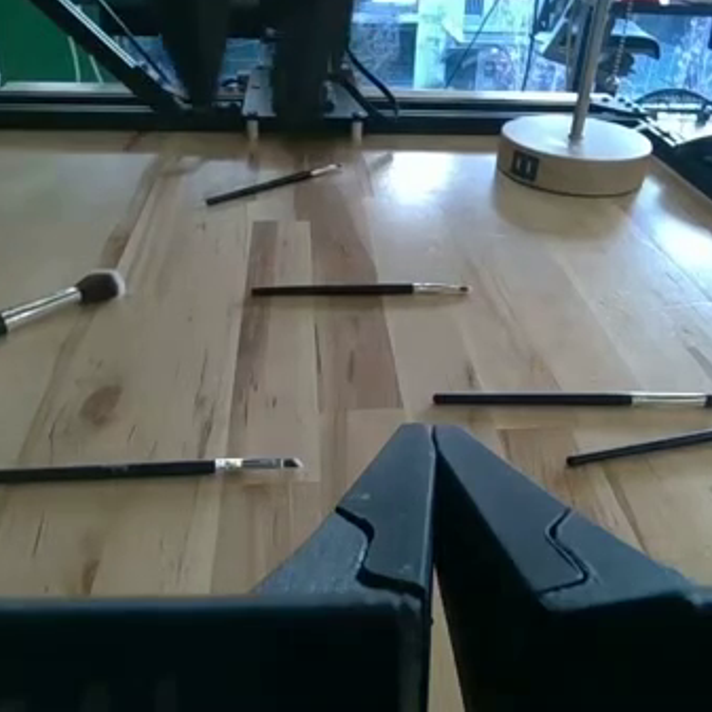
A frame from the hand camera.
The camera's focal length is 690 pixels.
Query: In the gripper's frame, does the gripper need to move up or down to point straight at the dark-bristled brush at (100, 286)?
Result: down
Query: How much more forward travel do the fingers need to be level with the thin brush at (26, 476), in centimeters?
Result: 16.2 cm
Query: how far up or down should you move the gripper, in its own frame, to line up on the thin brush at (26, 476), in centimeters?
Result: down 10.8 cm
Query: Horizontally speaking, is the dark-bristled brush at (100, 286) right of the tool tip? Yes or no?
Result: no
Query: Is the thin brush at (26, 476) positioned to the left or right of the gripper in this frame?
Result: left
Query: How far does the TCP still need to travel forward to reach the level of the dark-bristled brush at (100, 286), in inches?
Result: 12.1 in
